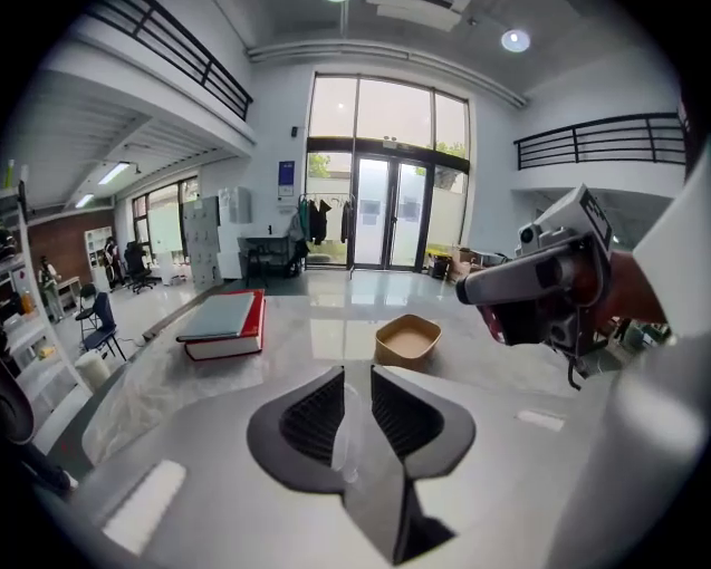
- Pick the farther one: the spot at (297, 199) or the spot at (332, 297).
- The spot at (297, 199).
- The spot at (387, 325) is how far from the camera?
- Roughly 16.0 inches.
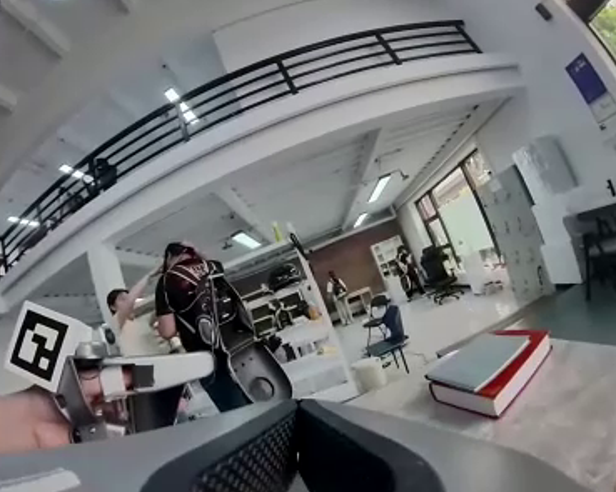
- Pick the farther one: the spot at (292, 97) or the spot at (436, 132).
- The spot at (436, 132).
- The spot at (308, 94) is how far from the camera?
- Roughly 89.5 inches.
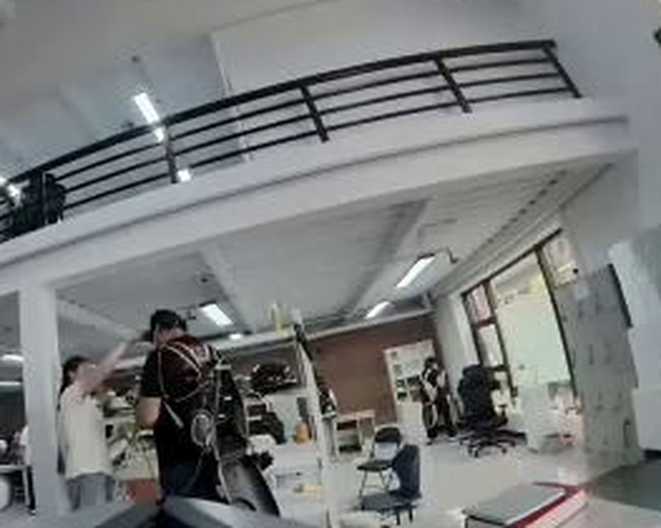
- Pick the farther one: the spot at (227, 232) or the spot at (428, 325).
- The spot at (428, 325).
- The spot at (292, 214) is how far from the camera?
- Roughly 109.1 inches.
